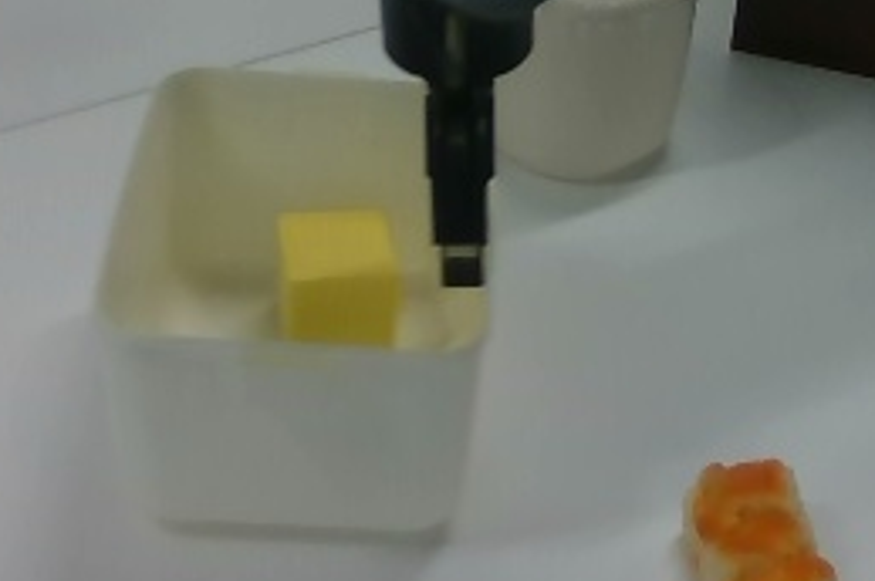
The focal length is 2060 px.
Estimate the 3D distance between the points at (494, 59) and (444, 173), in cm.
5.9
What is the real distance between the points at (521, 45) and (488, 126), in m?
0.048
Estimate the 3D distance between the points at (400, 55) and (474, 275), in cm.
11.9
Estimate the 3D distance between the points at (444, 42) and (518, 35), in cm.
3.7
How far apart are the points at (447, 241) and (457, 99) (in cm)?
6.8
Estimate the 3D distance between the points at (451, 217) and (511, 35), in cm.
9.5
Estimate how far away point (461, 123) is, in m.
0.978
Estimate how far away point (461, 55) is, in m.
0.966
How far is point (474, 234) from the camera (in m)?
0.984
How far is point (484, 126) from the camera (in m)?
1.006
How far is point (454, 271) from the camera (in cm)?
102.0
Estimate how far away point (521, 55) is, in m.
0.986
